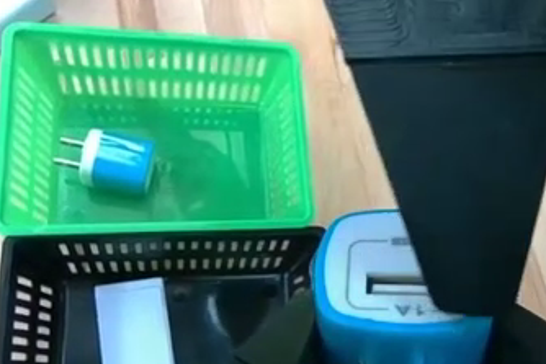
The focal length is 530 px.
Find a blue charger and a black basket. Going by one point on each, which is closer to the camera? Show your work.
Blue charger: at (401, 358), depth: about 8.0 cm
Black basket: at (33, 346), depth: about 25.5 cm
Compare the depths: 8.0 < 25.5
Closer: blue charger
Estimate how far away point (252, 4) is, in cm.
38.1
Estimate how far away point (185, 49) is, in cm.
30.0
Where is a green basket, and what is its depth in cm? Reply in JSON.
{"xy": [152, 126], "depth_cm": 33.4}
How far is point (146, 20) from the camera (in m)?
0.352
